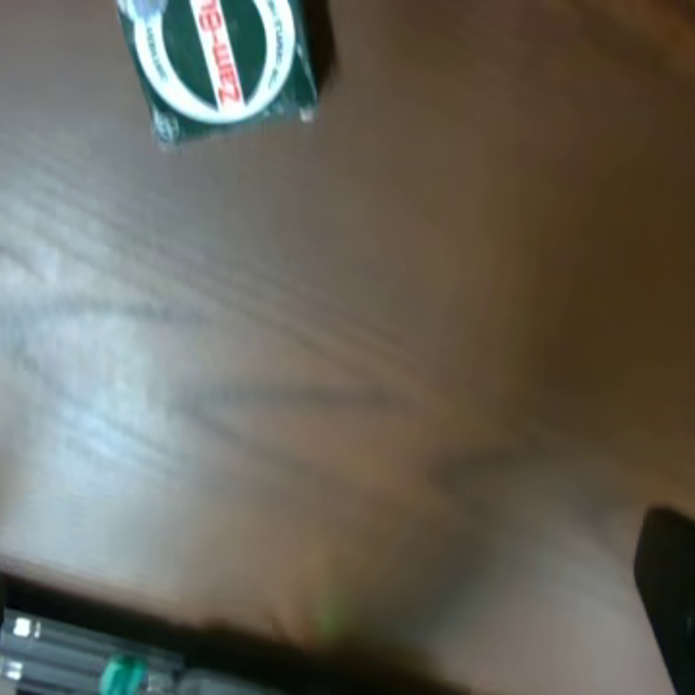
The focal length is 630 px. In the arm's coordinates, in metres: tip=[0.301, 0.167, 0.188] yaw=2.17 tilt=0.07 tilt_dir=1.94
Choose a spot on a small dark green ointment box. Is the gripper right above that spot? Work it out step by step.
Small dark green ointment box: at (219, 49)
Going straight down, the gripper lands at: (271, 228)
Offset right in the image ≈ -0.018 m
Offset up in the image ≈ 0.071 m
Image right, in the arm's axes = (cos(yaw), sin(yaw)) = (cos(2.17), sin(2.17)) = (-0.564, 0.826)
Image up, in the arm's axes = (-sin(yaw), cos(yaw)) = (-0.826, -0.564)
Move = offset right * image right + offset up * image up = -0.018 * (-0.564, 0.826) + 0.071 * (-0.826, -0.564) = (-0.048, -0.055) m
Target = tip + move = (0.301, 0.167) + (-0.048, -0.055) = (0.253, 0.112) m
Length of the move = sqrt((-0.048)^2 + (-0.055)^2) = 0.073 m
Lined up (within 0.02 m)? 0.073 >= 0.02, so no
